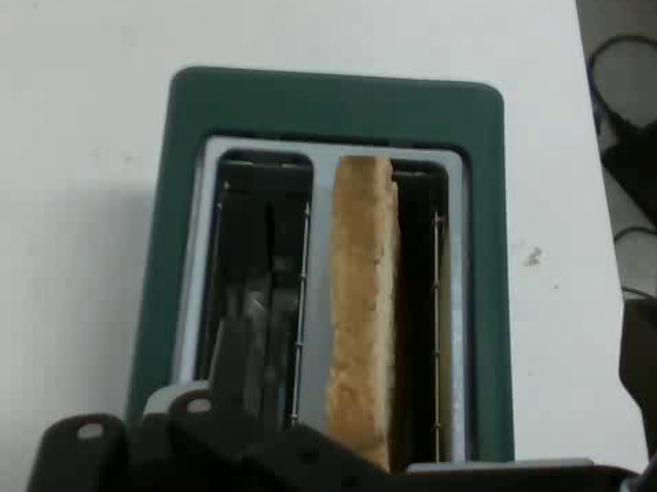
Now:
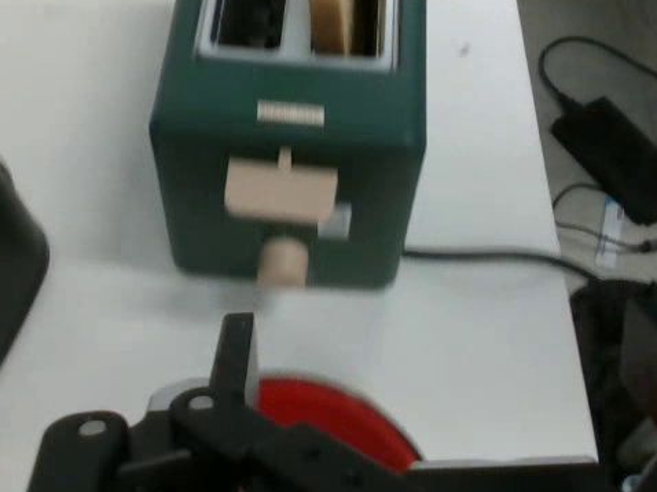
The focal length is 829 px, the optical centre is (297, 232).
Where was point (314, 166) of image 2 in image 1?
out of view
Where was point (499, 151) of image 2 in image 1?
[584, 429]
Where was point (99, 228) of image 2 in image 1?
out of view
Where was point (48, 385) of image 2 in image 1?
out of view
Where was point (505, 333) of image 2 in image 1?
out of view
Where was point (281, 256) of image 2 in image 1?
out of view
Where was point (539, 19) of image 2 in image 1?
[588, 14]
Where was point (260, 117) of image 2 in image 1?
out of view
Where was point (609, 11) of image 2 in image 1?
out of view
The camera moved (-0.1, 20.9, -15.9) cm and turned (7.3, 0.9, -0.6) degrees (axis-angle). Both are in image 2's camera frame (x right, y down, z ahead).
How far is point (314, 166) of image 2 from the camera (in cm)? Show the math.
Match in image 1: out of view, so can't triangulate
Depth ≈ 38.7 cm
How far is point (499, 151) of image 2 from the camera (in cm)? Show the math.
Match in image 1: (584, 429)
Lens distortion: small
With the camera's turn undone = (584, 429) rotated by (-7.3, -0.9, 0.6) degrees = (578, 546)
Shift in y = 546 - 151 = 395 px
Pixels from centre = 546 - 232 = 314 px
Depth = (focal length · move down - pixels from centre · move ahead) / shift = (829 · 20.9 - 314 · (-15.9)) / 395 = (17326.1 - (-4992.6)) / 395 = 22318.7 / 395 = 56.5 cm
